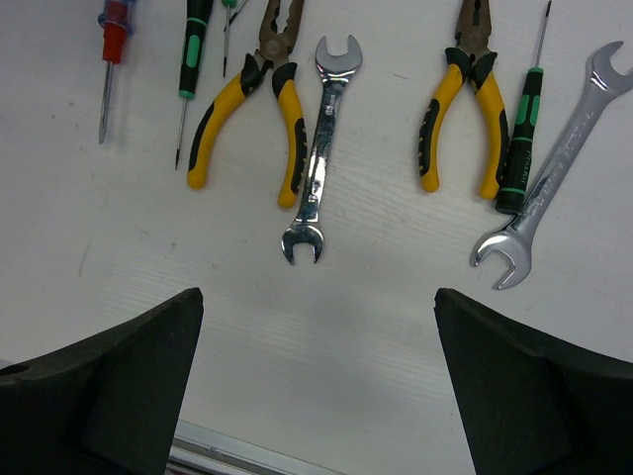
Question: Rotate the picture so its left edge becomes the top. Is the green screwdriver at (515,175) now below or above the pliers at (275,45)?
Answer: Below.

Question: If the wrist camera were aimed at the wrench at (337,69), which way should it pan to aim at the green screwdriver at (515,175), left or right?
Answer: Right.

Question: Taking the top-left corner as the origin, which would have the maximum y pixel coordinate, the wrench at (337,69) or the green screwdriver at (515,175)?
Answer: The green screwdriver.

